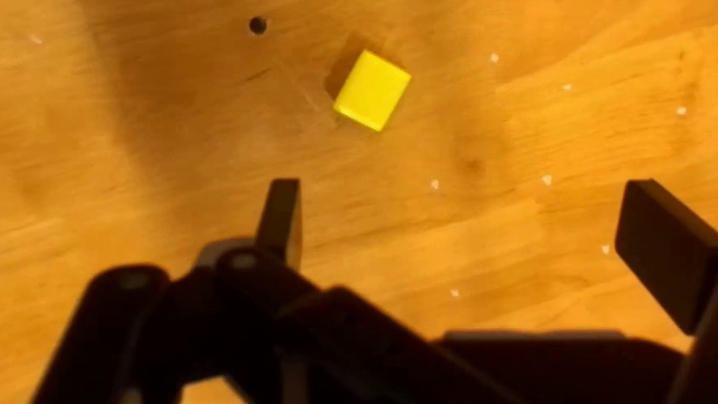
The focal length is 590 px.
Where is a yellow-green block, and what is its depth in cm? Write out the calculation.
Position in the image: (376, 81)
Opposite edges: (356, 120), (388, 61)
Apparent span = sqrt((388 - 356)**2 + (120 - 61)**2) = 67 px
Physical span ~ 3.4 cm
Distance from the camera = focal length * physical span / apparent span = 590 * 3.4 / 67 = 29.9 cm
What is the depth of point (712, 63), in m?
0.350
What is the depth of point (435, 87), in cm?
32.9
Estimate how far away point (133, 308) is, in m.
0.098
